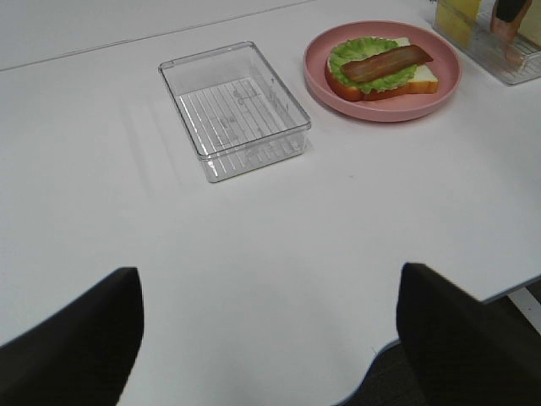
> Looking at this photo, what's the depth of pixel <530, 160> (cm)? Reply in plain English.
In camera coordinates, pixel <530, 160> has a depth of 48.3 centimeters.
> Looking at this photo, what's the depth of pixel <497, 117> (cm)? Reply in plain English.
In camera coordinates, pixel <497, 117> has a depth of 53.2 centimeters.
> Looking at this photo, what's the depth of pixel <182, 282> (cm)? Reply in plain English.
In camera coordinates, pixel <182, 282> has a depth of 39.3 centimeters.
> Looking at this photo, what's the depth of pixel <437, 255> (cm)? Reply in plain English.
In camera coordinates, pixel <437, 255> has a depth of 40.4 centimeters.
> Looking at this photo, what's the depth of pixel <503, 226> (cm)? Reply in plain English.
In camera coordinates, pixel <503, 226> has a depth of 42.5 centimeters.
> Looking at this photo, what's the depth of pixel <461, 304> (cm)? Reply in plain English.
In camera coordinates, pixel <461, 304> has a depth of 9.3 centimeters.
